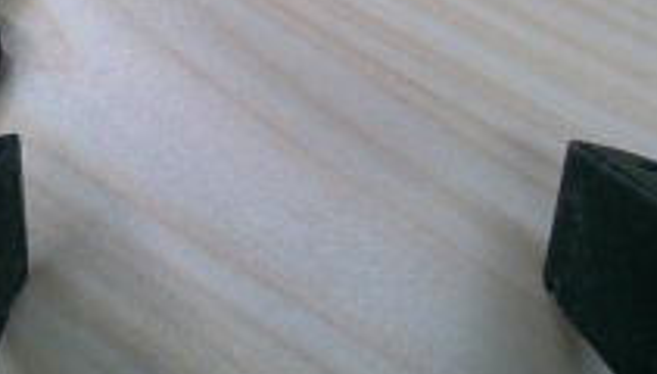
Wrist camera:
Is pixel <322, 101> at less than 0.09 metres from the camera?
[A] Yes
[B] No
B
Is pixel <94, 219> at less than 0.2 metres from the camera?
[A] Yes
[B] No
A
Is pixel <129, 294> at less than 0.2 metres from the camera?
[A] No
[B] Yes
B
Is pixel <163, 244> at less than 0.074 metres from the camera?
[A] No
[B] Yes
A
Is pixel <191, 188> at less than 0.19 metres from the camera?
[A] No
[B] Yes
B
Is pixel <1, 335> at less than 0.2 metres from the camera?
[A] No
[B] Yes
B
